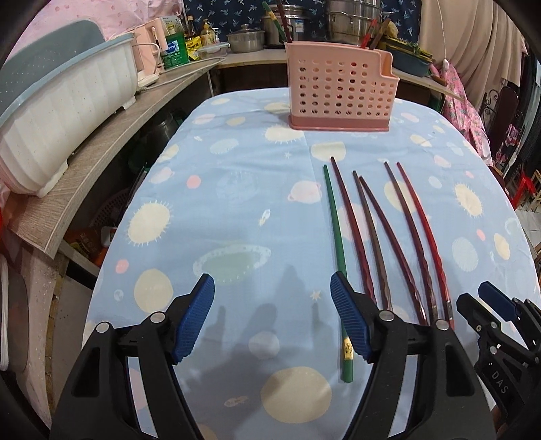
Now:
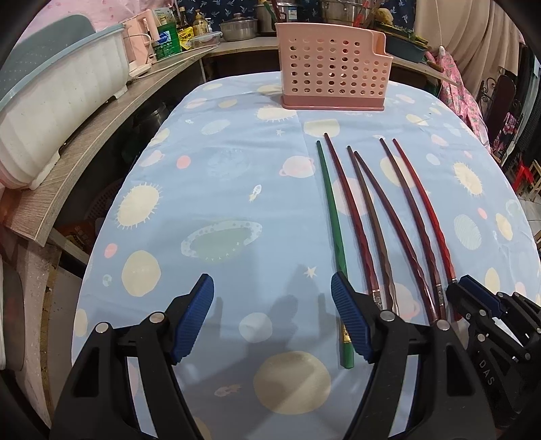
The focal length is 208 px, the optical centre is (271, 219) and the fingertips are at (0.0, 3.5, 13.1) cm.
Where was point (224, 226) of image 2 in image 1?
[235, 249]
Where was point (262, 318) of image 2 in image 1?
[271, 337]
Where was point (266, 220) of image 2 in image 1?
[275, 244]
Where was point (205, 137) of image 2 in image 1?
[214, 157]
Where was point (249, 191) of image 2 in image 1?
[258, 215]
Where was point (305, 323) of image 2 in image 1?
[309, 341]
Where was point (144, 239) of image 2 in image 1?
[156, 258]
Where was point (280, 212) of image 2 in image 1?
[288, 237]
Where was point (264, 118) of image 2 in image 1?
[272, 139]
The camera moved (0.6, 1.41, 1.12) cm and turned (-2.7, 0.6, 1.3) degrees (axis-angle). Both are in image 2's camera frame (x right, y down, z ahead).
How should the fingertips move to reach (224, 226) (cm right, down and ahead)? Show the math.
Match in image 1: (235, 249)
Lens distortion: small
With the camera's turn undone = (235, 249) rotated by (2.7, -0.6, -1.3) degrees = (234, 240)
Shift in y = 240 − 226 = 14 px
Pixels from centre = 240 − 219 = 21 px
Depth = (focal length × move down − pixels from centre × move ahead) ÷ shift = (208 × 1.41 − 21 × 1.12) ÷ 14 = (293.28 − 23.52) ÷ 14 = 269.76 ÷ 14 = 19.3 cm
Right of the camera = (x − centre x) × depth ÷ focal length = (224 − 271) × 19.3 ÷ 208 = -4.4 cm
Down from the camera = (y − centre y) × depth ÷ focal length = (226 − 219) × 19.3 ÷ 208 = 0.6 cm
Offset = (right, down, depth) − fingertips = (-4.4, 0.6, 19.3) − (0.0, 3.5, 13.1) = (-4.4, -2.9, 6.2) cm
Between the fingers? no
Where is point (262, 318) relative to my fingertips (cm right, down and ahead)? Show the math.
Match in image 1: (271, 337)
Lens distortion: too large to triangulate
Depth by eye ≈ 14.1 cm
Right of the camera ≈ -0.6 cm
Down from the camera ≈ 7.3 cm
Offset = (right, down, depth) − fingertips = (-0.6, 7.3, 14.1) − (0.0, 3.5, 13.1) = (-0.6, 3.8, 1.0) cm
Between the fingers? no
